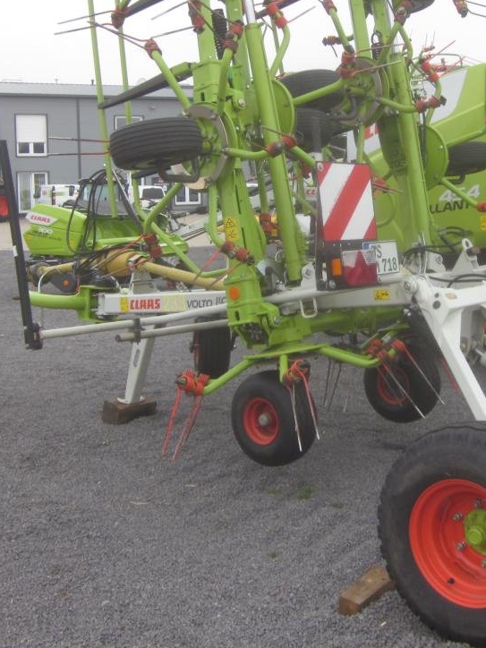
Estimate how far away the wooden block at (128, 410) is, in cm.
527.0
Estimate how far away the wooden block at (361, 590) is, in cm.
285.9
